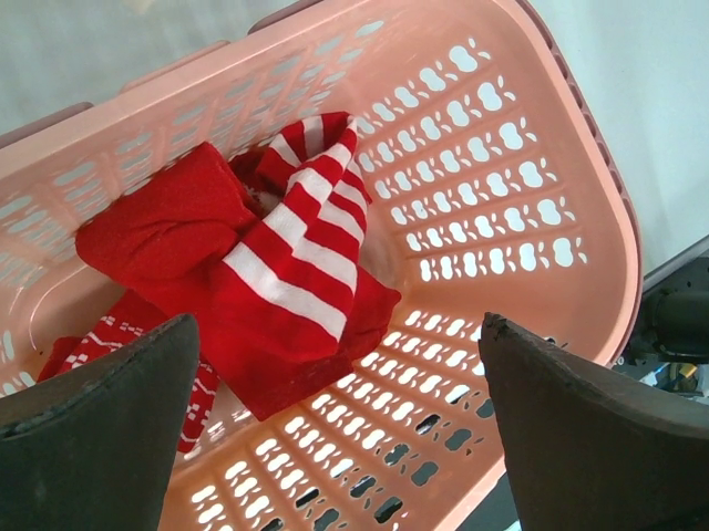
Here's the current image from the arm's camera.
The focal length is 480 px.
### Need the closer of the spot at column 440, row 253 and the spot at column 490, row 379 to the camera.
spot at column 490, row 379

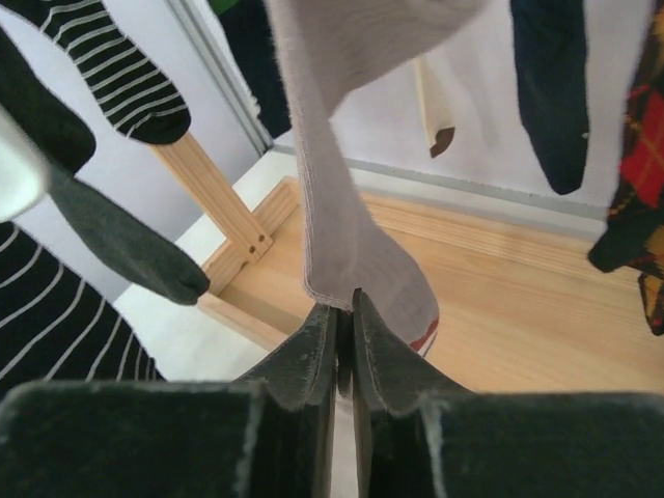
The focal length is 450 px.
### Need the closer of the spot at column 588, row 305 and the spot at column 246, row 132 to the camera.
spot at column 588, row 305

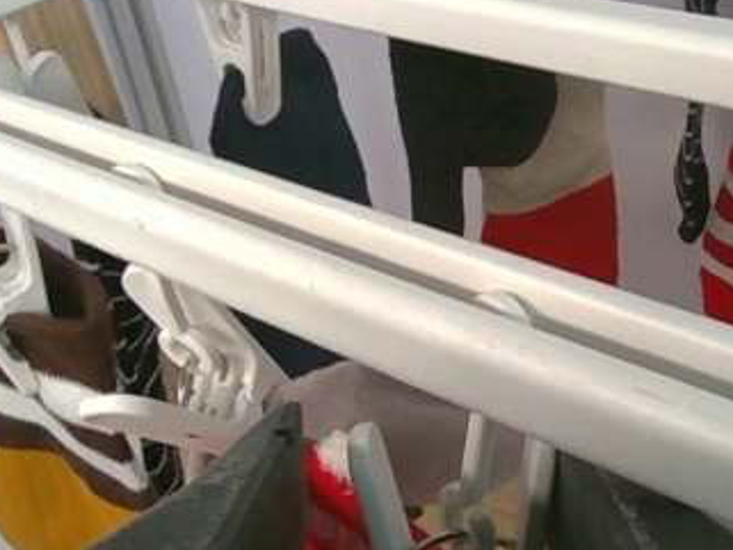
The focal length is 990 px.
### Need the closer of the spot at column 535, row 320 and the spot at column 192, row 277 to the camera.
spot at column 535, row 320

